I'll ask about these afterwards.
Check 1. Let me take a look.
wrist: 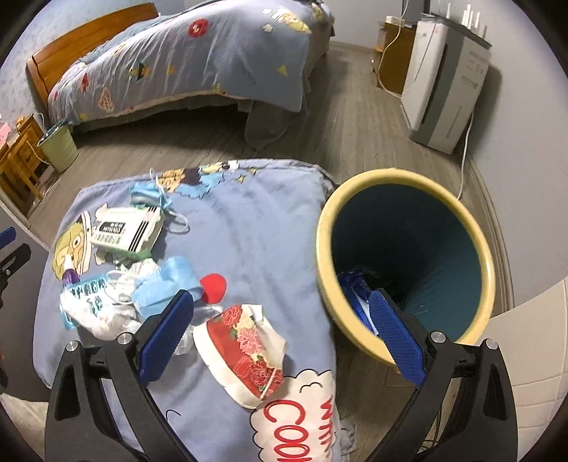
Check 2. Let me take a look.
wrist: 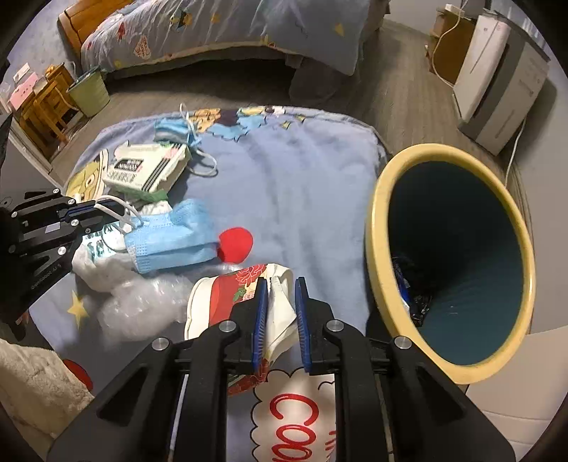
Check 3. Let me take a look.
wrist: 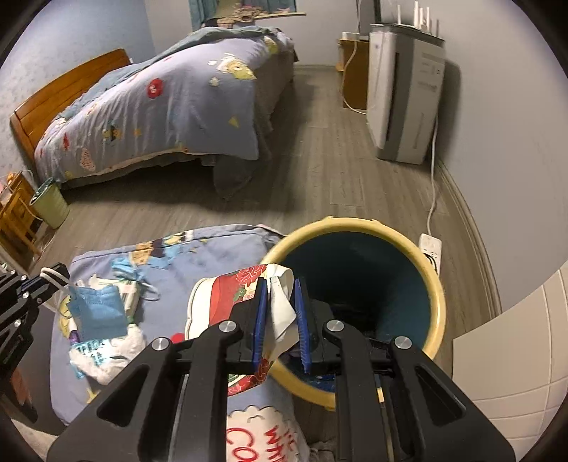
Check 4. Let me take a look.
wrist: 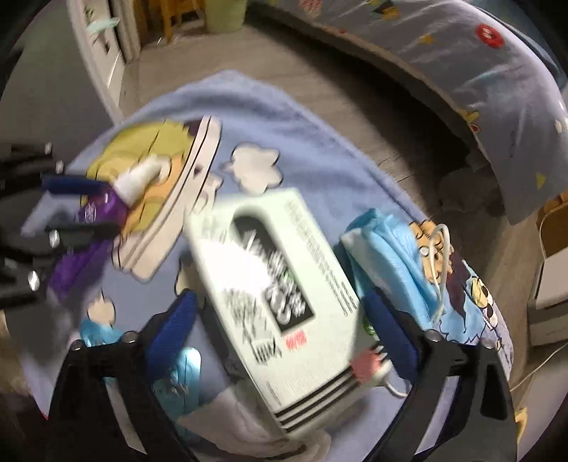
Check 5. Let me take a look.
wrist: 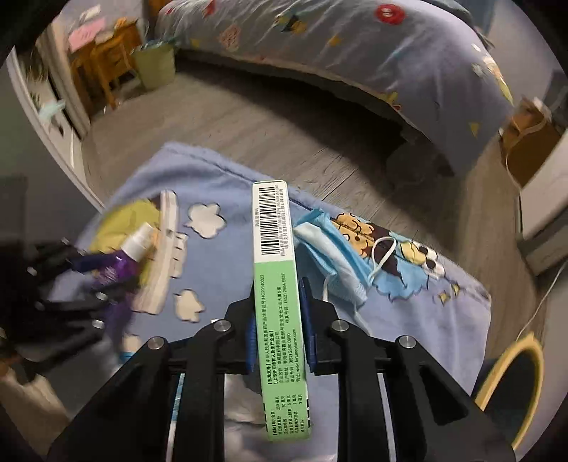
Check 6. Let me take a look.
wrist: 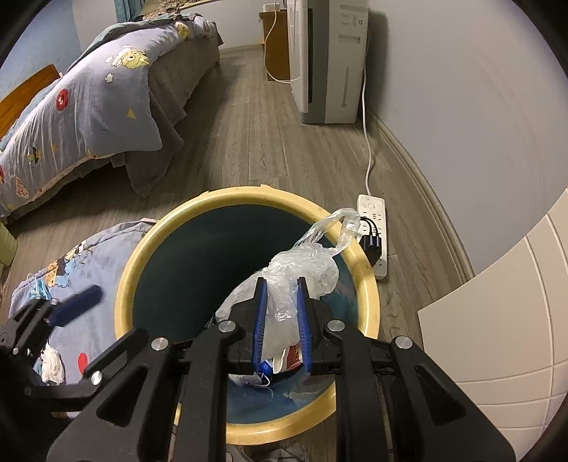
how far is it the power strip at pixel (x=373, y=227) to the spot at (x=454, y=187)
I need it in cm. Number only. 25.1
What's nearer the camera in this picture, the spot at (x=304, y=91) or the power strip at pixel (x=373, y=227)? power strip at pixel (x=373, y=227)
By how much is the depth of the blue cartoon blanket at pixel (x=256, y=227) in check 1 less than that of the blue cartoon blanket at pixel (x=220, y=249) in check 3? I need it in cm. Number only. 7.8
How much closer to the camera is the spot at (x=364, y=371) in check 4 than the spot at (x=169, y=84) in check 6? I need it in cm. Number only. 52.8
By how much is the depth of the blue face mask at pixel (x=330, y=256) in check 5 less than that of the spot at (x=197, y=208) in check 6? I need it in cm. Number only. 6.8
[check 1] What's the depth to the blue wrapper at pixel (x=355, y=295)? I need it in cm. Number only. 37.5
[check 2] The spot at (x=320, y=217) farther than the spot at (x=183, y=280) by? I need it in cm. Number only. 3.0
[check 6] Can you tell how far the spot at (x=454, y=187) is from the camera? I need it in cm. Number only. 39.8
